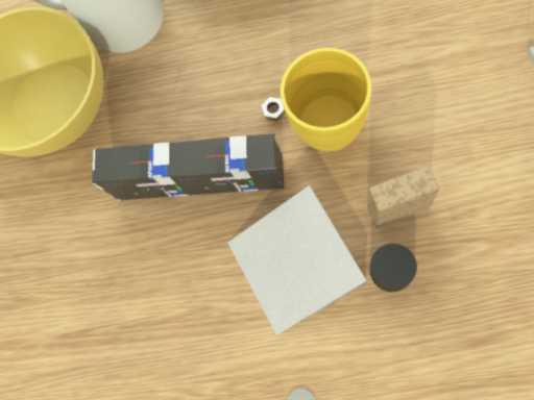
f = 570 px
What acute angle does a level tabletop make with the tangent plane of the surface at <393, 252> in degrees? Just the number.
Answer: 0
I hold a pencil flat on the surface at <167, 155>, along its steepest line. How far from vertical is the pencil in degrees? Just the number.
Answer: 90
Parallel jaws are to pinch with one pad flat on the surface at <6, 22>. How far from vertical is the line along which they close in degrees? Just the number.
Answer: 85
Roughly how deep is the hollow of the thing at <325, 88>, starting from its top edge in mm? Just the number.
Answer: 59
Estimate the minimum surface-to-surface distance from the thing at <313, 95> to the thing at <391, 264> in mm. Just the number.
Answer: 79
